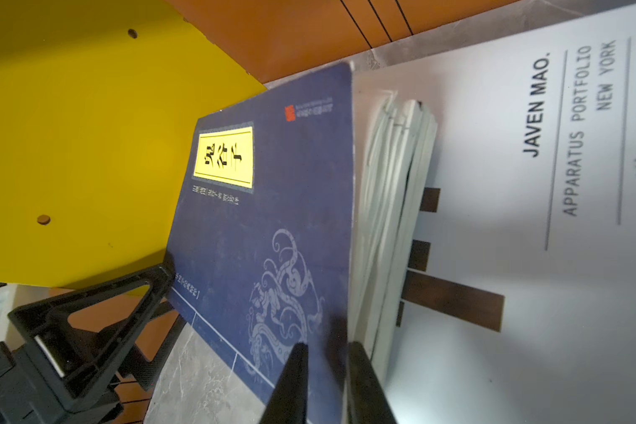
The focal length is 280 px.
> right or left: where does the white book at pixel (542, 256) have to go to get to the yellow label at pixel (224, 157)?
Left.
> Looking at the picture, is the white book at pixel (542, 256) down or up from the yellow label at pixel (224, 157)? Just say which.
Down.
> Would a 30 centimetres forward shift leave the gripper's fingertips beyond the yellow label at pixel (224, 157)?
Yes.
